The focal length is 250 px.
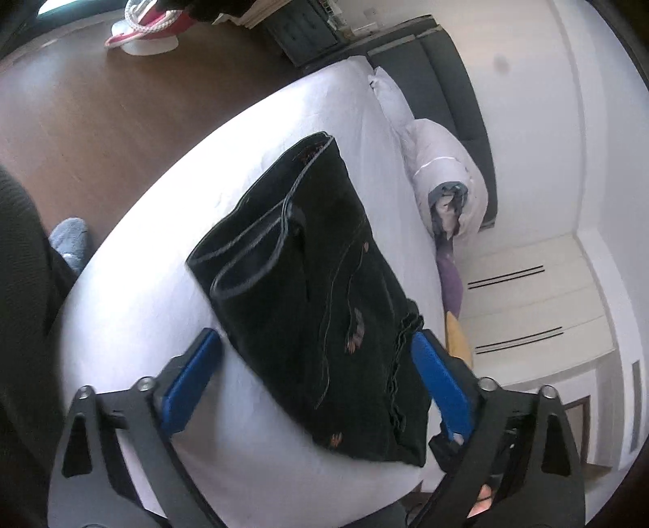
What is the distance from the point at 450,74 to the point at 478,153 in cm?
70.4

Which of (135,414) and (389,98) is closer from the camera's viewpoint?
(135,414)

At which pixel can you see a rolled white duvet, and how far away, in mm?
(446,171), 1007 mm

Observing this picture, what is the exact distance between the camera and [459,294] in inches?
47.55

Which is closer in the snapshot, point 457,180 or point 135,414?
point 135,414

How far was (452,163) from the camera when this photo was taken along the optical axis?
101.9cm

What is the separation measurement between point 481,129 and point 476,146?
0.156m

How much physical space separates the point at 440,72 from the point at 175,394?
2.047 meters

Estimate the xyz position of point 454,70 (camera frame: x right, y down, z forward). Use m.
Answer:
(0.972, -1.400, 1.179)

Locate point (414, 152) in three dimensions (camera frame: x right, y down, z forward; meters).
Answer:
(0.499, -0.593, 1.145)

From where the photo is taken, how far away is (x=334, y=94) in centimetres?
50.8

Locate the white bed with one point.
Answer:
[162, 252]

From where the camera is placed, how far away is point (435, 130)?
111.1 centimetres

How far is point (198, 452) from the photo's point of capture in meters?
0.100

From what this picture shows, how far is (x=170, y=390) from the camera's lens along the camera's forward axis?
0.066 m

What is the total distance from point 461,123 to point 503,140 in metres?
0.450

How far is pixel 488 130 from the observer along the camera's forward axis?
4.834 ft

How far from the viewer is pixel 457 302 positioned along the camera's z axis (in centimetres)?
120.0
